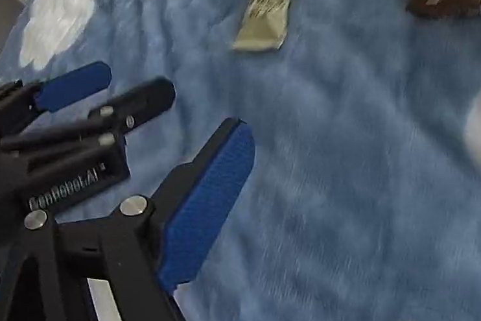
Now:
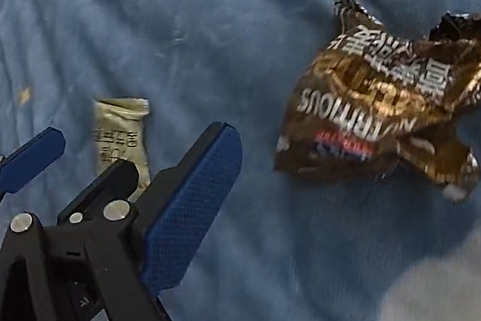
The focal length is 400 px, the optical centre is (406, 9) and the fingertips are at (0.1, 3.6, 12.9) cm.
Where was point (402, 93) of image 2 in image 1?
out of view
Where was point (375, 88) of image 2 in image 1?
out of view
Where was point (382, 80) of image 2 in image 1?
out of view
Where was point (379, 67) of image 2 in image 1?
out of view
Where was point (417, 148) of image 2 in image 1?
out of view
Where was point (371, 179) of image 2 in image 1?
[470, 14]
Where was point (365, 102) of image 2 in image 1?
out of view
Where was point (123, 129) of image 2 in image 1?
out of view
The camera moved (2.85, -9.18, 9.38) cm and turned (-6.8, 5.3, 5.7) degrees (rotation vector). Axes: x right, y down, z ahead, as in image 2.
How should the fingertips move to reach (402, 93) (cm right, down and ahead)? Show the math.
In image 1: out of view, so can't triangulate
Depth by eye ≈ 12.8 cm
Right of the camera = (x − centre x) × depth / focal length = (402 − 406) × 12.8 / 400 = -0.1 cm
Down from the camera = (y − centre y) × depth / focal length = (93 − 9) × 12.8 / 400 = 2.7 cm
From the fingertips = (right, down, depth) − fingertips = (-0.1, 2.7, 12.8) − (0.1, 3.6, 12.9) = (-0.2, -0.9, -0.1) cm
Between the fingers? yes
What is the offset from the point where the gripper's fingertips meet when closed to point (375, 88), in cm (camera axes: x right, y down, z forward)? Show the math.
In image 1: out of view, so can't triangulate
Depth by eye ≈ 12.8 cm
Right of the camera = (x − centre x) × depth / focal length = (375 − 406) × 12.8 / 400 = -1.0 cm
Down from the camera = (y − centre y) × depth / focal length = (88 − 9) × 12.8 / 400 = 2.5 cm
From the fingertips = (right, down, depth) − fingertips = (-1.0, 2.5, 12.8) − (0.1, 3.6, 12.9) = (-1.1, -1.1, -0.1) cm
Between the fingers? maybe
